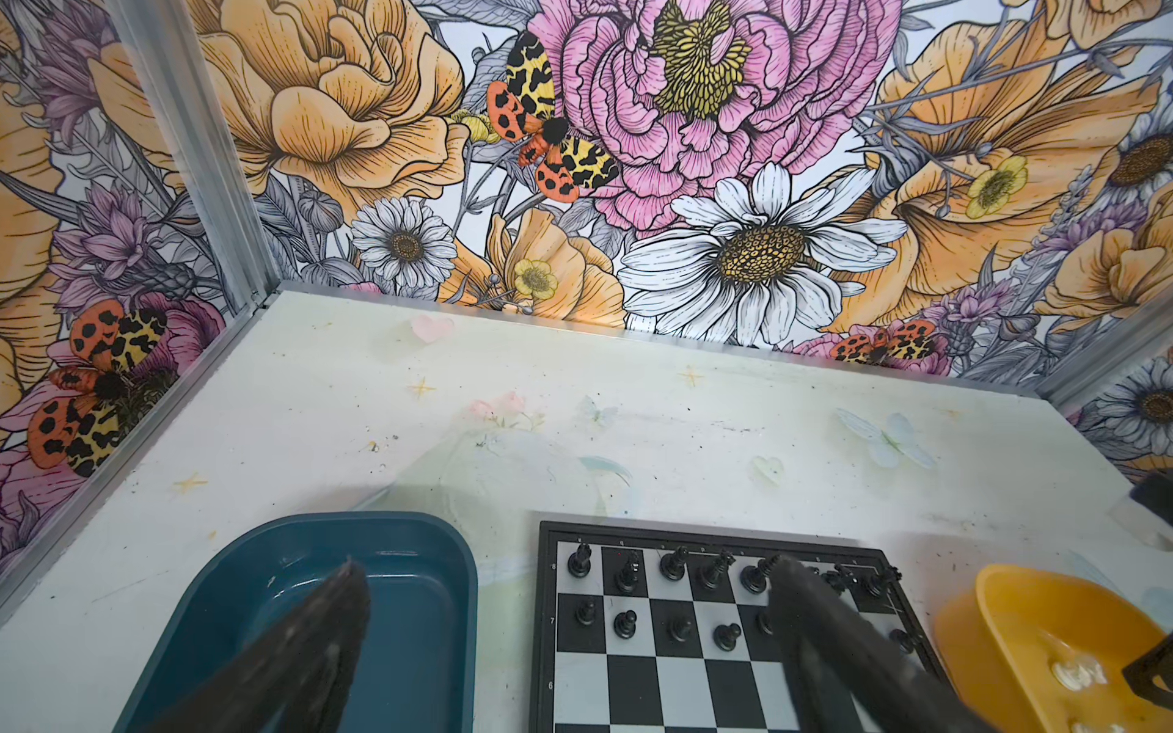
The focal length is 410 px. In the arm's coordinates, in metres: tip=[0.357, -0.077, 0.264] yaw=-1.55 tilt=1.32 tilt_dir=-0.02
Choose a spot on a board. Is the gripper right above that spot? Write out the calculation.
Board: pixel (636, 685)
Going straight down, the gripper lands: below the image
Offset right in the image: about 0.007 m
Offset up in the image: about -0.021 m (measured parallel to the ground, though from here the point appears above the landing spot)
Image right, in the arm's axes = (cos(yaw), sin(yaw)) = (cos(-1.55), sin(-1.55)) = (0.021, -1.000)
Image up, in the arm's axes = (-sin(yaw), cos(yaw)) = (1.000, 0.021)
Move = offset right * image right + offset up * image up = 0.007 * (0.021, -1.000) + (-0.021) * (1.000, 0.021) = (-0.021, -0.007) m
Goal = tip + move = (0.357, -0.077) + (-0.021, -0.007) = (0.336, -0.084) m
Length of the move = sqrt((-0.021)^2 + (-0.007)^2) = 0.022 m
Lined up (within 0.02 m)? 0.022 >= 0.02, so no
